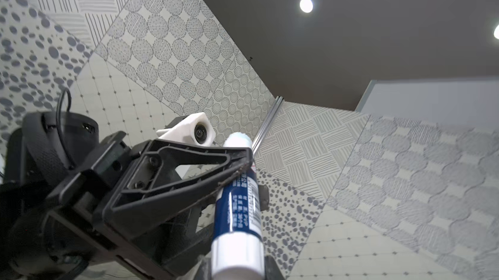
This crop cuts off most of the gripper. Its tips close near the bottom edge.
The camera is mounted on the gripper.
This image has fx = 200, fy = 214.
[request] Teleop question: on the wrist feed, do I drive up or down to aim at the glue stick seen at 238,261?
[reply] Up
